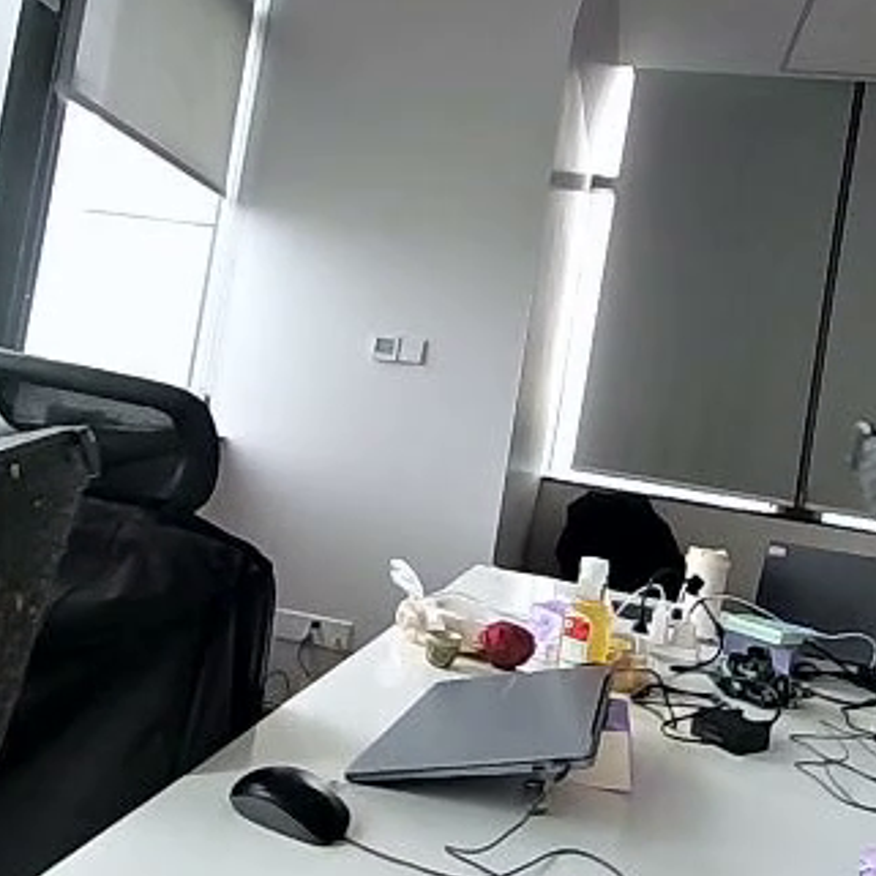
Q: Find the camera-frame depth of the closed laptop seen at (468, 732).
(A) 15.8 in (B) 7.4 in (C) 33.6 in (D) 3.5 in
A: C
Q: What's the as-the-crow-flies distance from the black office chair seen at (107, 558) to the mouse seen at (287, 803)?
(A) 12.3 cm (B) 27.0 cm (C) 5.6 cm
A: B
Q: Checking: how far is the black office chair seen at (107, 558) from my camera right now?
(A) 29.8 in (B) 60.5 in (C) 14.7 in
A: A
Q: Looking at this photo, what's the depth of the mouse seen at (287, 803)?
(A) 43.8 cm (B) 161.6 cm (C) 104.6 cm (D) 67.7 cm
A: D
